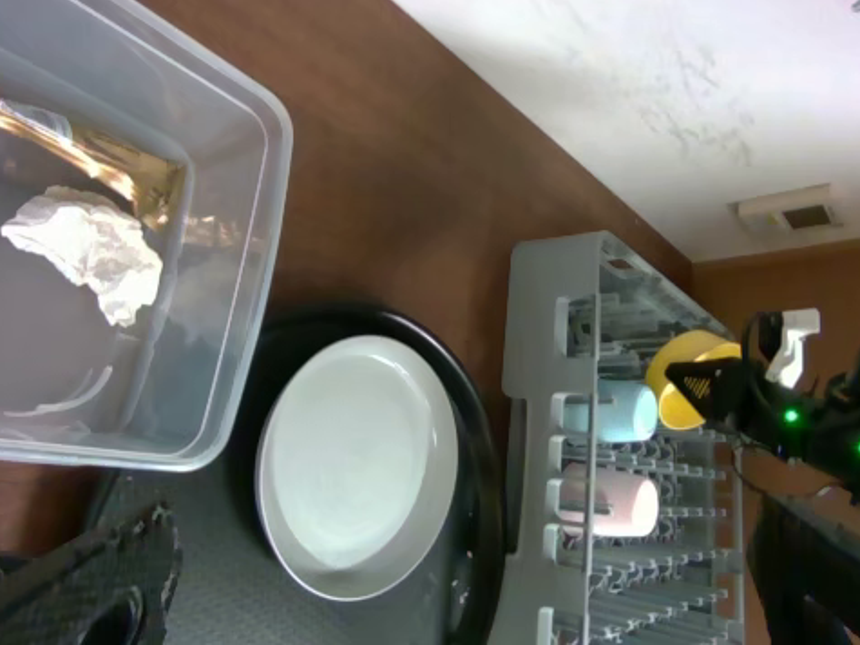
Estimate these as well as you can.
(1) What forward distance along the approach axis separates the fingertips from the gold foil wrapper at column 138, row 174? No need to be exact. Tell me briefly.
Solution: Still 9 inches.
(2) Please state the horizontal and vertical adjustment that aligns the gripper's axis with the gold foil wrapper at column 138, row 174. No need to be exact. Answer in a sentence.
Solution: Translate 7 inches to the left and 0 inches up.
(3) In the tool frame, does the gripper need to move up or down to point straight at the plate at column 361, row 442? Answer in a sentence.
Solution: To aim directly at the plate at column 361, row 442, the end effector must shift, in its own frame, down.
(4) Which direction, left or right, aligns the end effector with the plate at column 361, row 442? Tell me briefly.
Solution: left
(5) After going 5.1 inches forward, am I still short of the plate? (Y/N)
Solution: Y
